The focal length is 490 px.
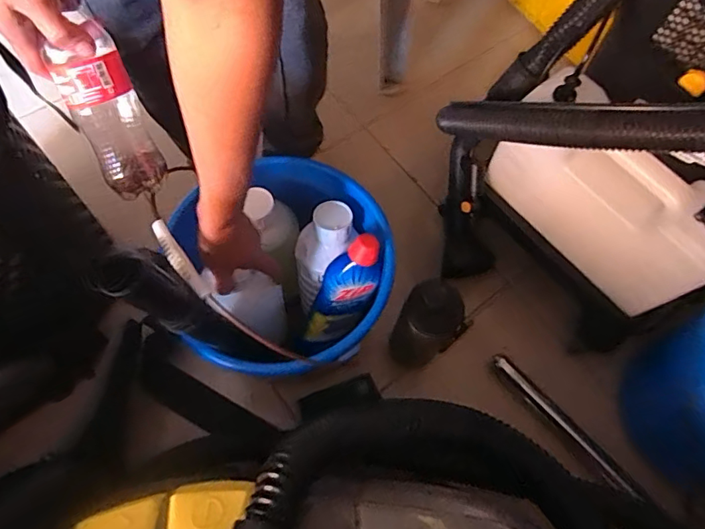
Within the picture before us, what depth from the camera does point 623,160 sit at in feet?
1.761

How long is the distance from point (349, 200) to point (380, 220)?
0.055 metres

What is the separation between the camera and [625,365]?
76.7 cm

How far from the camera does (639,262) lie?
0.569 meters

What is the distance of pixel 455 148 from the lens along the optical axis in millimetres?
710

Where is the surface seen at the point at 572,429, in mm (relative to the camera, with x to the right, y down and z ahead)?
(324, 235, 740)

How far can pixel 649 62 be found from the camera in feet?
1.626

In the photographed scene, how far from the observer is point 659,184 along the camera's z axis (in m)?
0.524

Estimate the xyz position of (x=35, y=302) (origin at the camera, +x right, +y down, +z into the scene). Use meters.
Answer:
(-0.379, 0.040, 0.613)

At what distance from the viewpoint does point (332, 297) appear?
58.6 centimetres

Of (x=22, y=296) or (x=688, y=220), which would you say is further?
(x=22, y=296)

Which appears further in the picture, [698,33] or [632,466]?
[632,466]

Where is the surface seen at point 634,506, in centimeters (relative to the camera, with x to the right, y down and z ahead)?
(29.5, 24.7, 53.4)

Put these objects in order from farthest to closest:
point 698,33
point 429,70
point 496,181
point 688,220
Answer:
point 429,70
point 496,181
point 688,220
point 698,33

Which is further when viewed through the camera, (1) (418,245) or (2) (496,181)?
(1) (418,245)

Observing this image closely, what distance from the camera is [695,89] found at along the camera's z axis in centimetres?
46.8

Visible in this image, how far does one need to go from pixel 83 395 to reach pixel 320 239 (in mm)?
435

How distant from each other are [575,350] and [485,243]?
0.679 feet

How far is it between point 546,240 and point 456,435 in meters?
0.334

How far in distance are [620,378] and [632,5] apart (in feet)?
1.771

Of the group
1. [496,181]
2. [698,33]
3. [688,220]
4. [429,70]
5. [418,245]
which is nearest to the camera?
[698,33]

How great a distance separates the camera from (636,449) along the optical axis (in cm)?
74.3

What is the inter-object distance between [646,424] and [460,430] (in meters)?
0.430
